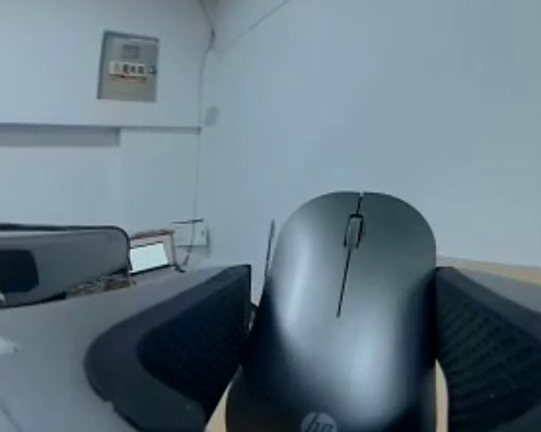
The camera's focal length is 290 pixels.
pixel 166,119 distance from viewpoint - 7.3 ft.
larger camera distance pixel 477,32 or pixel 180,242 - Pixel 180,242.
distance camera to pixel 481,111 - 2.3 ft.
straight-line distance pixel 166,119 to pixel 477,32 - 7.1 ft.
